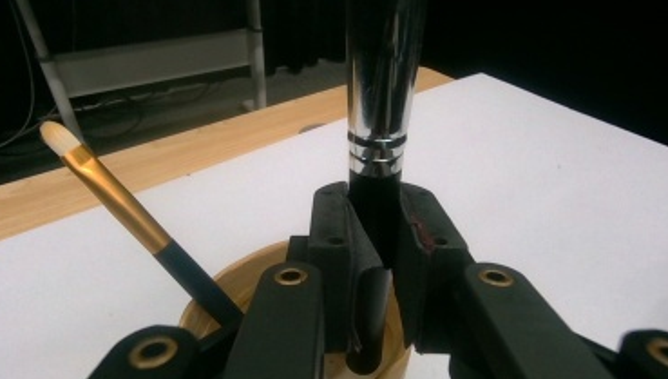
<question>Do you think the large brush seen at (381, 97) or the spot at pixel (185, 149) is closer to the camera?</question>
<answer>large brush seen at (381, 97)</answer>
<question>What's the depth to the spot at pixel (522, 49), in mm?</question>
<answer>954</answer>
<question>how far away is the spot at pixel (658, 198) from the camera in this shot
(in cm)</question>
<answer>31.7</answer>
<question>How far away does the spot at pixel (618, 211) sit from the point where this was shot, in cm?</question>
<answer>30.0</answer>
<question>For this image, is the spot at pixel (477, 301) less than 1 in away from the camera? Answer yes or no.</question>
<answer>no</answer>
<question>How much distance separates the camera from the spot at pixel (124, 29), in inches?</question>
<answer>54.2</answer>
